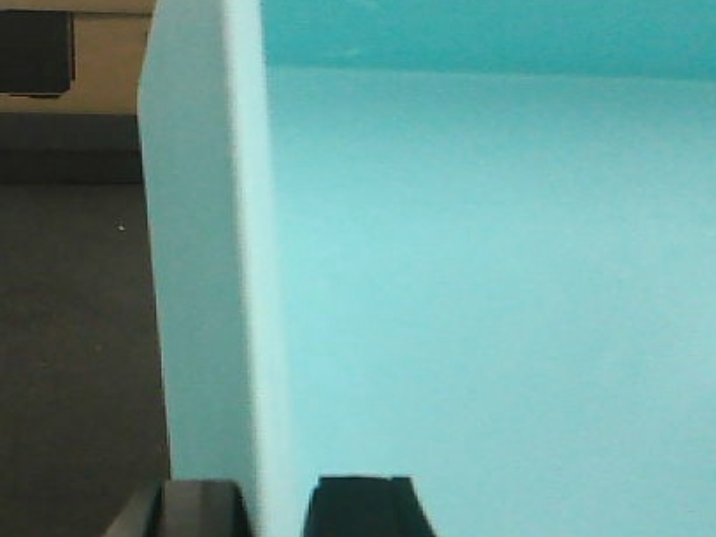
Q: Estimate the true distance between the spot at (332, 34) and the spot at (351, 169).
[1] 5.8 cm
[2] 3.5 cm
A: 2
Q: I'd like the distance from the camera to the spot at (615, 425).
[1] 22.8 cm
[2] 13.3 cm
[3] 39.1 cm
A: 1
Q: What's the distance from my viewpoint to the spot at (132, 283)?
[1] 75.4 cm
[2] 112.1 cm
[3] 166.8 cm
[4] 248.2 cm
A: 1
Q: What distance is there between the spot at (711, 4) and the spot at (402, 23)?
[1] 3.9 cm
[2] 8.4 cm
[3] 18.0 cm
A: 2
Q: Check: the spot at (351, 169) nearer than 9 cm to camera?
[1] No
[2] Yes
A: 1
